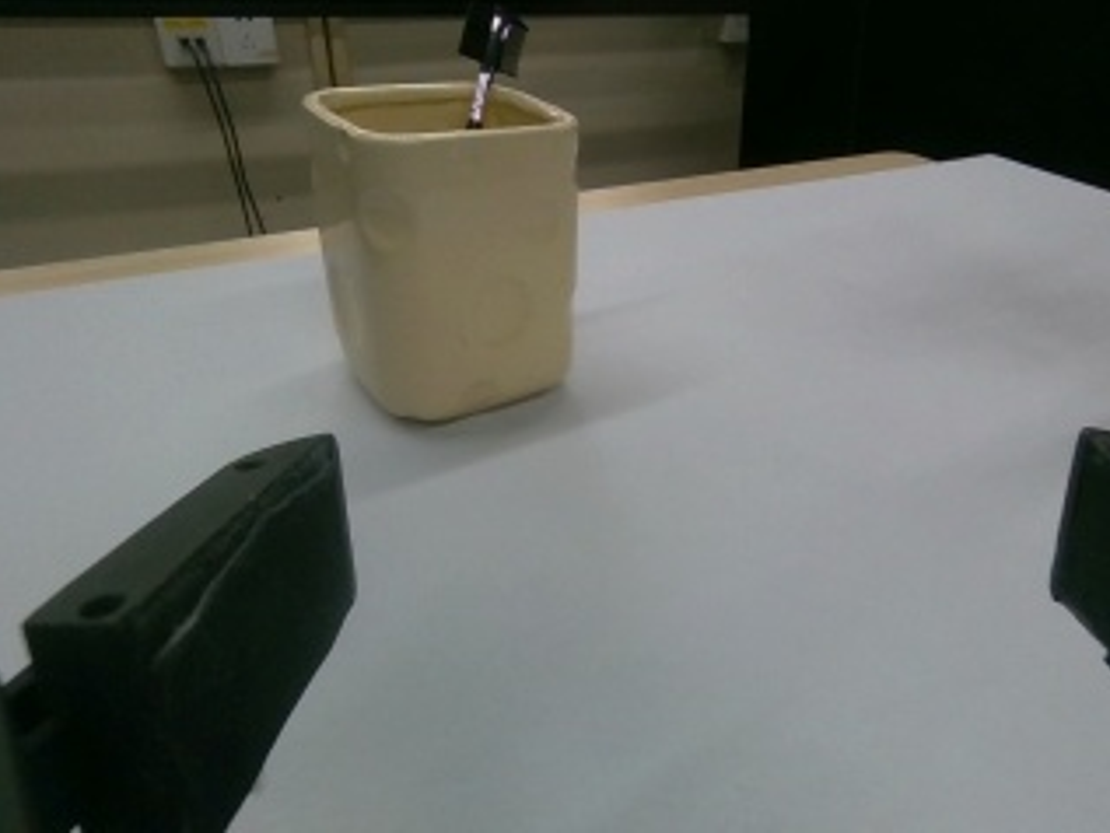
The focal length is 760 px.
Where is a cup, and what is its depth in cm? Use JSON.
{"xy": [442, 197], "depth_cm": 24.2}
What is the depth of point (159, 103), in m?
1.229
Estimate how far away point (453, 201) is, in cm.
24.5
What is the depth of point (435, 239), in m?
0.248
